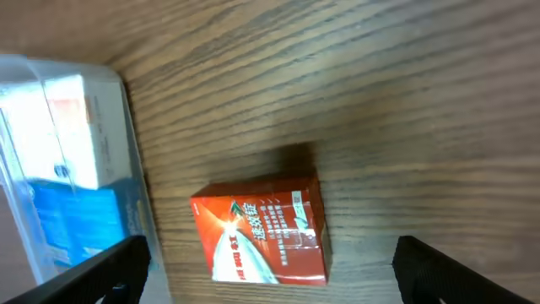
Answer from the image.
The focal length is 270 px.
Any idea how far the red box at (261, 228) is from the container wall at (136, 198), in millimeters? 113 millimetres
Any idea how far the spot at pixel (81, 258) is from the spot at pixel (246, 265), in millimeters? 147 millimetres
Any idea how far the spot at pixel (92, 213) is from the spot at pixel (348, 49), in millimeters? 220 millimetres
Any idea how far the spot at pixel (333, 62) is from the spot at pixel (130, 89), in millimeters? 158 millimetres
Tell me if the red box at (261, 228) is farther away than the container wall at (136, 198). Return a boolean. False
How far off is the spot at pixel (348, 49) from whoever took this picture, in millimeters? 167 millimetres
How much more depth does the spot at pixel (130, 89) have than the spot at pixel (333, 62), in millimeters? 45 millimetres
